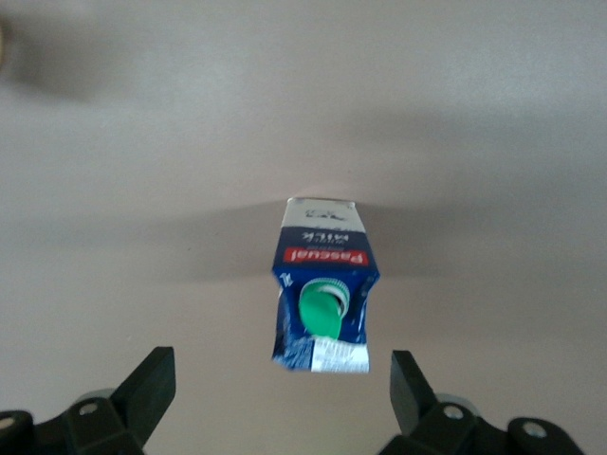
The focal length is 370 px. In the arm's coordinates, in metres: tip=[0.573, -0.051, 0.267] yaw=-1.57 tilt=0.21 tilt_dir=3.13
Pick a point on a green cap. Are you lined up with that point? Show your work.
Green cap: pixel (325, 296)
Going straight down, the gripper lands at: (290, 293)
Offset right in the image ≈ 0.022 m
Offset up in the image ≈ 0.004 m
Image right, in the arm's axes = (cos(yaw), sin(yaw)) = (cos(-1.57), sin(-1.57)) = (0.001, -1.000)
Image up, in the arm's axes = (-sin(yaw), cos(yaw)) = (1.000, 0.001)
Move = offset right × image right + offset up × image up = 0.022 × (0.001, -1.000) + 0.004 × (1.000, 0.001) = (0.004, -0.022) m
New position = tip + move = (0.573, -0.051) + (0.004, -0.022) = (0.577, -0.073) m
Length of the move = √(0.004² + (-0.022)²) = 0.022 m
Lined up (within 0.02 m)? 0.022 ≥ 0.02, so no
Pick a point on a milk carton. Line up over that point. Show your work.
Milk carton: pixel (325, 270)
Going straight down, the gripper lands at: (290, 293)
Offset right in the image ≈ 0.023 m
Offset up in the image ≈ 0.015 m
Image right, in the arm's axes = (cos(yaw), sin(yaw)) = (cos(-1.57), sin(-1.57)) = (0.001, -1.000)
Image up, in the arm's axes = (-sin(yaw), cos(yaw)) = (1.000, 0.001)
Move = offset right × image right + offset up × image up = 0.023 × (0.001, -1.000) + 0.015 × (1.000, 0.001) = (0.015, -0.023) m
New position = tip + move = (0.573, -0.051) + (0.015, -0.023) = (0.588, -0.074) m
Length of the move = √(0.015² + (-0.023)²) = 0.027 m
Lined up to begin with (within 0.02 m)? 0.027 ≥ 0.02, so no
